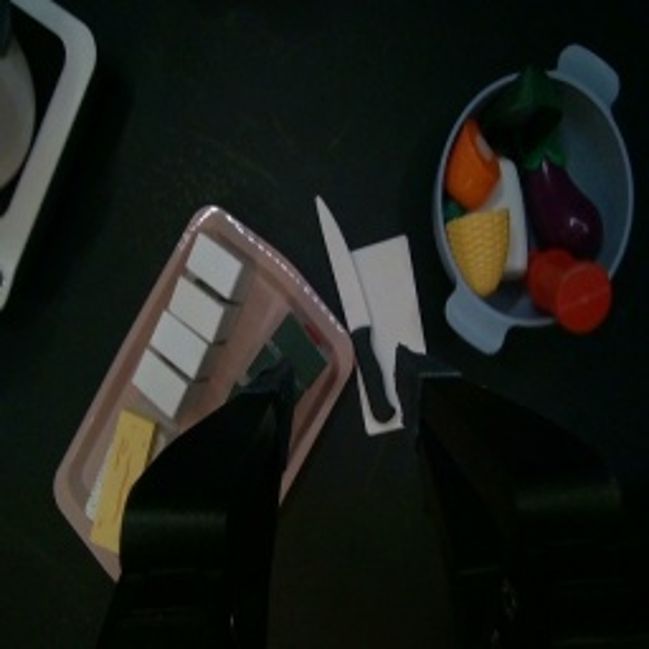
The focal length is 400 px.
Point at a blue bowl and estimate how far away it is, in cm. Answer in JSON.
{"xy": [589, 105], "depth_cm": 24.4}
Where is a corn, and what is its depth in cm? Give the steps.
Pixel: (482, 247)
Edge pixels: (452, 253), (505, 253)
Span in pixels = 505 - 452 = 53 px
Actual span ≈ 3.0 cm
Depth = focal length · actual span / span in pixels = 400 · 3.0 / 53 = 22.6 cm
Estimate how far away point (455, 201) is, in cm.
26.2
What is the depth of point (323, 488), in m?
0.302
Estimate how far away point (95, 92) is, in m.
0.308
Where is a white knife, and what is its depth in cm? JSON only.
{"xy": [348, 287], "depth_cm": 29.6}
